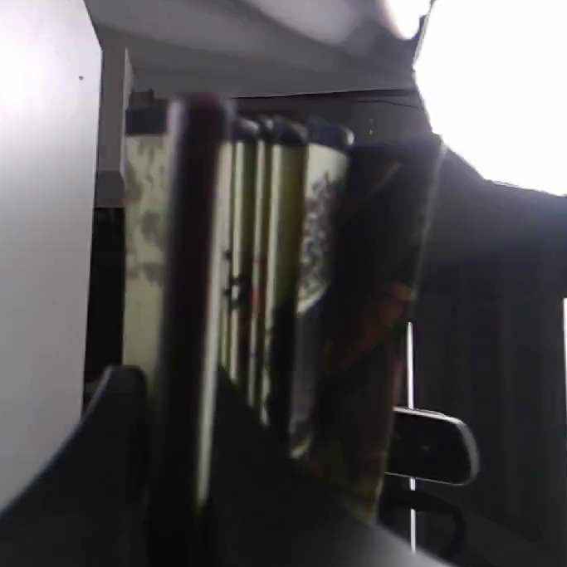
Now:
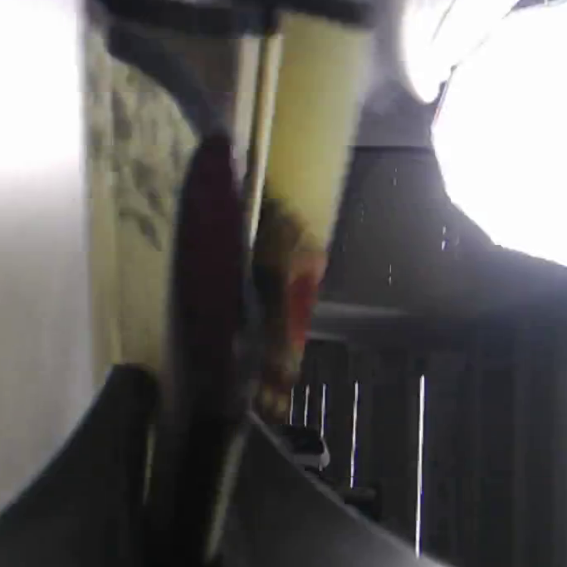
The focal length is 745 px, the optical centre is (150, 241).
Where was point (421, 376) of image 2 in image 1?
[408, 325]
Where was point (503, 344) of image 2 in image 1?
[489, 286]
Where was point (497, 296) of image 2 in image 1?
[481, 238]
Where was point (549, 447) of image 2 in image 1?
[540, 386]
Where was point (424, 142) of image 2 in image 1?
[405, 83]
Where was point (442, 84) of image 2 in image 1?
[422, 18]
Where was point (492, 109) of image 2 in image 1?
[475, 40]
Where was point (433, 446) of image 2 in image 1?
[423, 392]
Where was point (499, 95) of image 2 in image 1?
[482, 25]
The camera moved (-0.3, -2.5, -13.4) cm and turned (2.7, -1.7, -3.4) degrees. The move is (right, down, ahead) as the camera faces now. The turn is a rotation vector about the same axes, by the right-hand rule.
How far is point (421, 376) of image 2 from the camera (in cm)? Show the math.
In image 1: (408, 325)
Lens distortion: small
With the camera's turn undone = (408, 325) rotated by (-2.7, 1.7, 3.4) degrees = (428, 378)
Shift in x = 428 − 421 = 7 px, too small to triangulate
Estimated depth ≈ 532.3 cm
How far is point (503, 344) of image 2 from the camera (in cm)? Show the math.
In image 1: (489, 286)
Lens distortion: small
With the camera's turn undone = (489, 286) rotated by (-2.7, 1.7, 3.4) degrees = (513, 343)
Shift in x = 513 − 503 = 10 px
Pixels from centre = 513 − 150 = 363 px
Depth = (focal length × move right − pixels from centre × move ahead) / shift = (745 × (-0.3) − 363 × (-13.4)) / 10 = (-223.5 − (-4864.2)) / 10 = 4640.7 / 10 = 464.1 cm
